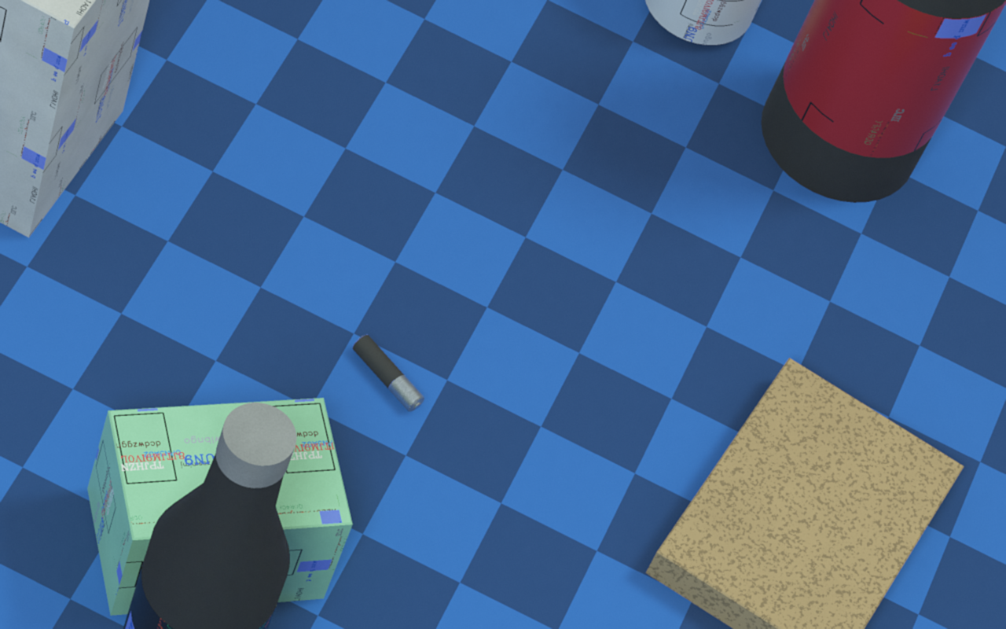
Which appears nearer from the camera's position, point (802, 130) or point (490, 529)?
point (490, 529)

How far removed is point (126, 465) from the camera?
1.531 metres

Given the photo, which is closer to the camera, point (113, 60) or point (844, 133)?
point (113, 60)

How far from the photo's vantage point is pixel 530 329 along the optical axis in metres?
1.717

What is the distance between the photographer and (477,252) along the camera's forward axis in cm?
173.7

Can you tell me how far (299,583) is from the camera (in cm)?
157.8

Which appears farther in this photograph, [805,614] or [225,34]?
[225,34]

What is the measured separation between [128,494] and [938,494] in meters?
0.420

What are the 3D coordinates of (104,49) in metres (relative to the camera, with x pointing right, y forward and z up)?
(-0.190, 1.623, 0.127)

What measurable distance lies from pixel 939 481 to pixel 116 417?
423 mm

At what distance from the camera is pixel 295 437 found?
1.365m

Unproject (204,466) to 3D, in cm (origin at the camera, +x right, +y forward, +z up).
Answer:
(-13.5, 154.1, -6.9)

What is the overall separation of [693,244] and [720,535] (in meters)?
0.193

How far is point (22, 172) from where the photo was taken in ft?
5.377

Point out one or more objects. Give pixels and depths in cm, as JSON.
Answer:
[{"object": "bottle", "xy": [222, 535], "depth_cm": 139.6}, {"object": "battery", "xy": [388, 373], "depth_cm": 166.8}]

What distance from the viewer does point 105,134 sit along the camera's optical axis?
172.2 centimetres

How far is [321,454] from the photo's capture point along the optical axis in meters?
1.560

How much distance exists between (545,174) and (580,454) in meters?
0.173
